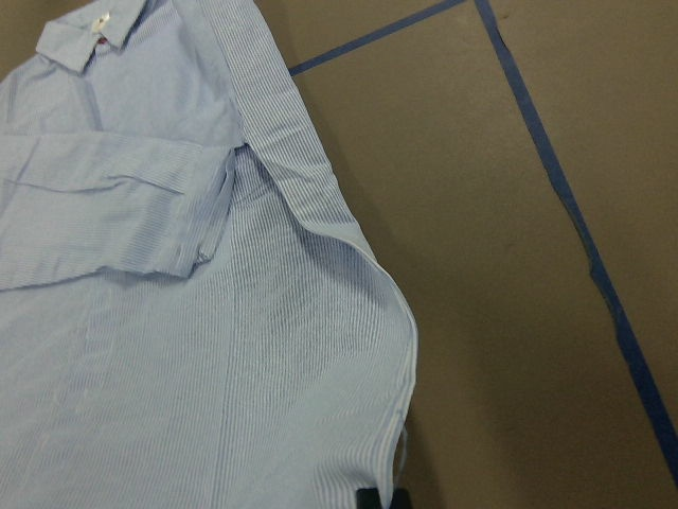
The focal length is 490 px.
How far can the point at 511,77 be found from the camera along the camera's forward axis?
0.384 meters

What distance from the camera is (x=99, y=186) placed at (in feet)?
1.367

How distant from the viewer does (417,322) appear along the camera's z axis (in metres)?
0.342

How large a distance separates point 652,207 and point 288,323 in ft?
0.822

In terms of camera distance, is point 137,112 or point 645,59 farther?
point 137,112

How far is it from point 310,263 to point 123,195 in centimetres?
17.3

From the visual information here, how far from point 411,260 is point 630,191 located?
0.152 m

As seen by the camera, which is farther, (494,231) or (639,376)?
(494,231)

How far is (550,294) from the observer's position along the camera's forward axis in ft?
1.053

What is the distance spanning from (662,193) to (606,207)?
0.111ft

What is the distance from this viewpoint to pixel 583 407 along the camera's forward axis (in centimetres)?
29.4

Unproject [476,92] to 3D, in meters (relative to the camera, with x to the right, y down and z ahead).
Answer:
(0.108, -0.128, 0.391)

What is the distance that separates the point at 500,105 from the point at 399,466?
0.273 meters

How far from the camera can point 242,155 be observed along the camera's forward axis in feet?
1.286

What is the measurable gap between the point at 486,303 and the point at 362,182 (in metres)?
0.137

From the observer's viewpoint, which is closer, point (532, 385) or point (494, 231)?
point (532, 385)

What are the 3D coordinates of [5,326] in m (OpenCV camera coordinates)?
(-0.273, 0.060, 0.398)

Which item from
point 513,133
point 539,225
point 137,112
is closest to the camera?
point 539,225

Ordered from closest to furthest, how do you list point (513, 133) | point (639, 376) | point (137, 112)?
point (639, 376) < point (513, 133) < point (137, 112)

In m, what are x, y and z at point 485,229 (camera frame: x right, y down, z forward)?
(0.104, -0.017, 0.350)

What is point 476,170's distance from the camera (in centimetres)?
36.9

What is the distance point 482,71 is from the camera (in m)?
0.395

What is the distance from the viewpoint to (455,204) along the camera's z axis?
365mm
